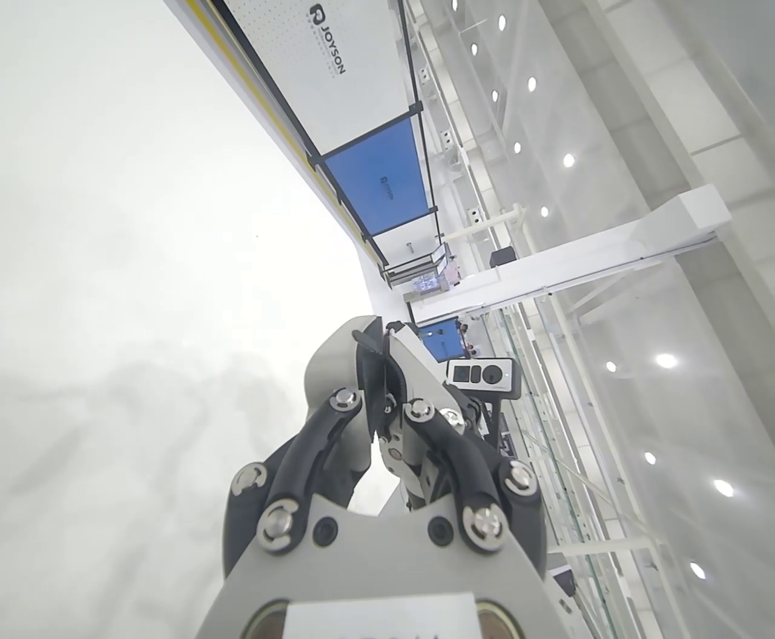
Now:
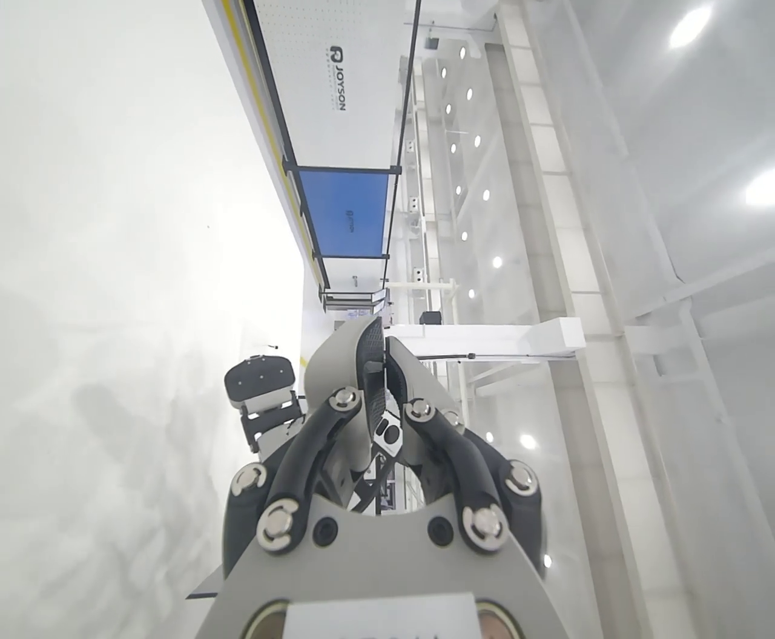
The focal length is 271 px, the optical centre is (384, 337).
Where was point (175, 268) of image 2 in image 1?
[241, 283]
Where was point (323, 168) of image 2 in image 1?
[345, 145]
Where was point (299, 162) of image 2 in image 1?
[321, 151]
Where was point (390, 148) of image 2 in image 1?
[403, 87]
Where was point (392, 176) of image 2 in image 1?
[414, 118]
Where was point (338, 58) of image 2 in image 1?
[320, 18]
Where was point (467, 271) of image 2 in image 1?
[532, 188]
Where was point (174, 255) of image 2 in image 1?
[236, 272]
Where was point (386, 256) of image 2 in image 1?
[434, 209]
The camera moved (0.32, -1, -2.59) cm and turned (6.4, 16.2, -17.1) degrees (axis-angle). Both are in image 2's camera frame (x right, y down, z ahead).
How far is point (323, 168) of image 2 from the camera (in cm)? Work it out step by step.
In image 1: (345, 145)
Lens distortion: small
Corrected for the turn = (345, 145) rotated by (-6.4, -16.2, 17.1) degrees = (323, 165)
Disparity in y = 165 − 168 = -3 px, too small to triangulate
Depth by eye ≈ 219.2 cm
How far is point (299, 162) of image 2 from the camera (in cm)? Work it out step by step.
In image 1: (321, 151)
Lens distortion: small
Corrected for the turn = (321, 151) rotated by (-6.4, -16.2, 17.1) degrees = (298, 159)
Disparity in y = 159 − 162 = -3 px, too small to triangulate
Depth by eye ≈ 213.2 cm
